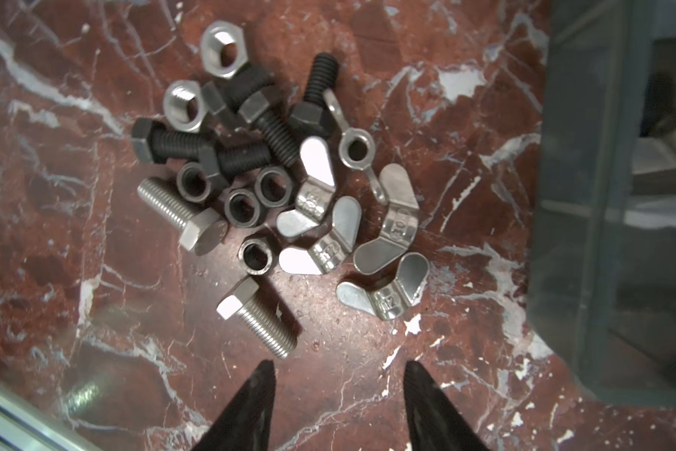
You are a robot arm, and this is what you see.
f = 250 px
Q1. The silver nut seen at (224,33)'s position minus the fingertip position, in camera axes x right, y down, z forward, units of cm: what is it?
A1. (-5.5, -14.1, 3.2)

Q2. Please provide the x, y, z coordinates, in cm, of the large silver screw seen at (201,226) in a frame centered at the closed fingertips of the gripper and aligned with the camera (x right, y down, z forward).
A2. (-7.0, -5.1, 3.9)

